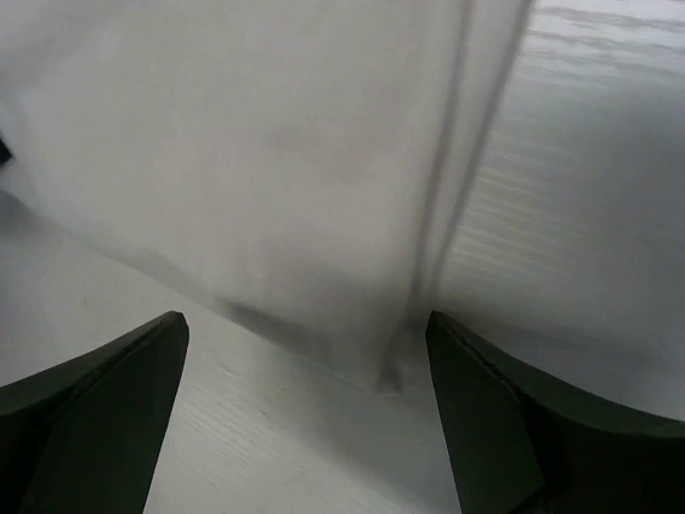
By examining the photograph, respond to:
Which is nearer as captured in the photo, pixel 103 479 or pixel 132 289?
pixel 103 479

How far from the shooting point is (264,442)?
20.5 cm

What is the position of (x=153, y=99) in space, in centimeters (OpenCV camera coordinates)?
(-7.4, -6.2, 18.6)

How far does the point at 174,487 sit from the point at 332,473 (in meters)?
0.114

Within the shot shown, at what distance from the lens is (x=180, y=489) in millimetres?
250

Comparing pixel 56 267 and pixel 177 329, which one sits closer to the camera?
pixel 177 329

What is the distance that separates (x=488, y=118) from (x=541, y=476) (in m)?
0.090

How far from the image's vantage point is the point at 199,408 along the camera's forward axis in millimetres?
222

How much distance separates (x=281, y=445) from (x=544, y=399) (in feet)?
0.475

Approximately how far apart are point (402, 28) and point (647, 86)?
0.062m

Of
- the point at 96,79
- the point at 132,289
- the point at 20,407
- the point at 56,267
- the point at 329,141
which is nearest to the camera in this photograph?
the point at 20,407

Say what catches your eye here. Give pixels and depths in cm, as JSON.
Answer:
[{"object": "t-shirt", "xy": [243, 130], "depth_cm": 16.8}]

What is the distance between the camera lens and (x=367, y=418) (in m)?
0.174

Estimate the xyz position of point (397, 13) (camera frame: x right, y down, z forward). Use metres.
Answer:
(0.015, -0.067, 0.132)

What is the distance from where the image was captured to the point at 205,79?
0.170m

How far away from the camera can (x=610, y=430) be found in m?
0.060

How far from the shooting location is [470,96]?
0.421ft

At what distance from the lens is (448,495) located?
164 mm
